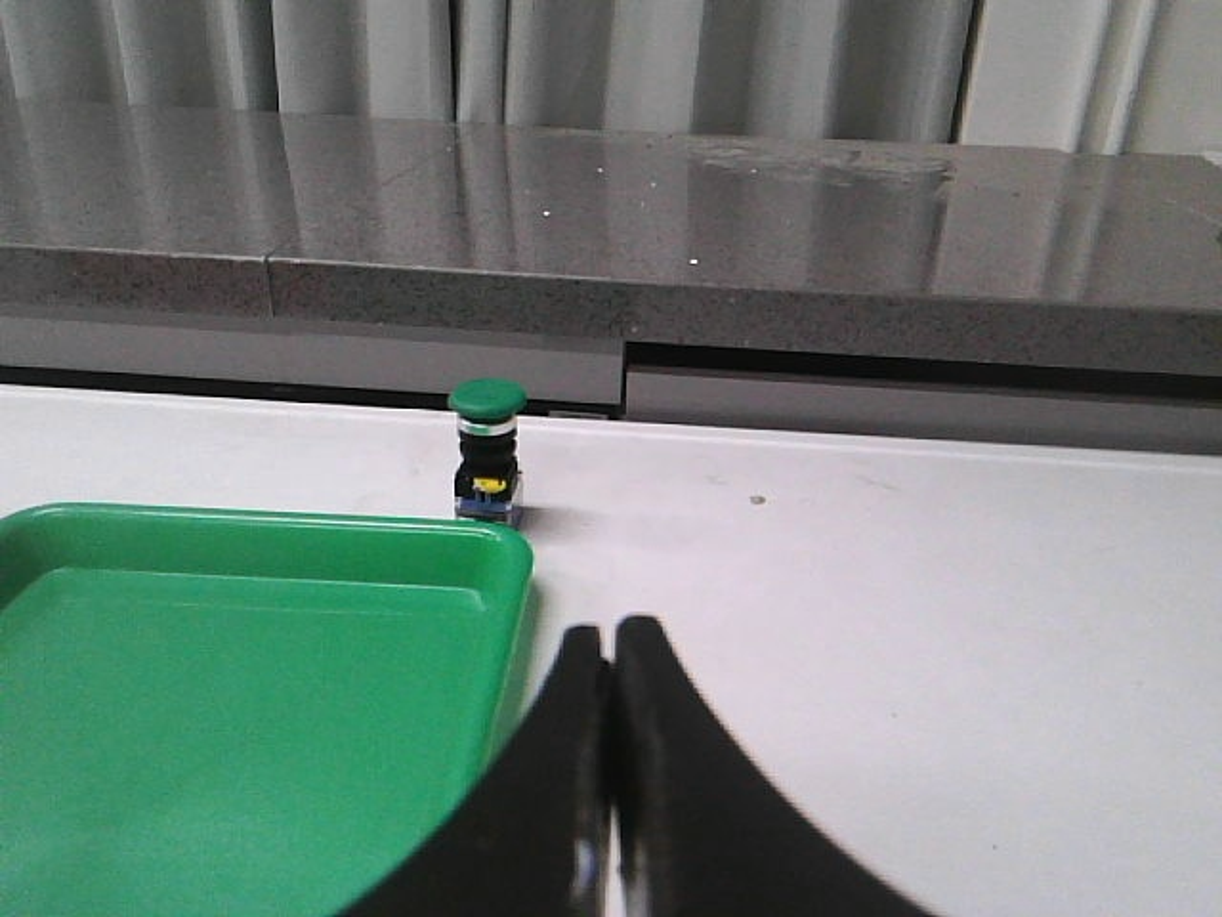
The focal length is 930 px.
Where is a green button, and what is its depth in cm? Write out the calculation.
Location: (482, 400)
Endpoints: (449, 400), (526, 400)
Span in the image = 526 - 449 = 77 px
True span: about 3.7 cm
Distance from the camera = focal length * true span / span in the image = 930 * 3.7 / 77 = 44.7 cm
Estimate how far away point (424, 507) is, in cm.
51.5
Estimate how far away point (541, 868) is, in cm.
6.6
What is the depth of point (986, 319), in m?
0.57
